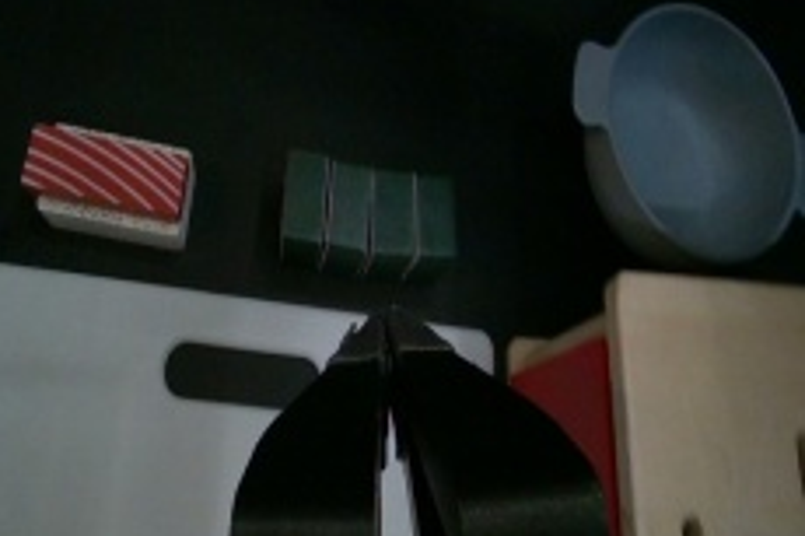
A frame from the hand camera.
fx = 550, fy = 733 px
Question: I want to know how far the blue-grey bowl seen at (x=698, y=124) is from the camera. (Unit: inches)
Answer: 13.4 in

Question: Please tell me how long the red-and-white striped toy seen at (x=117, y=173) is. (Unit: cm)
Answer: 8.0 cm

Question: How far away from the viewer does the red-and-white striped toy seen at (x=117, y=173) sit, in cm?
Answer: 26.5 cm

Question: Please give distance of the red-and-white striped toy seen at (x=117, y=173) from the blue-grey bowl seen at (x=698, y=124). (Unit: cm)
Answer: 34.1 cm

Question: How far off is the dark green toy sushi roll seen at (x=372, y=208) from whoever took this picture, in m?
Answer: 0.280 m

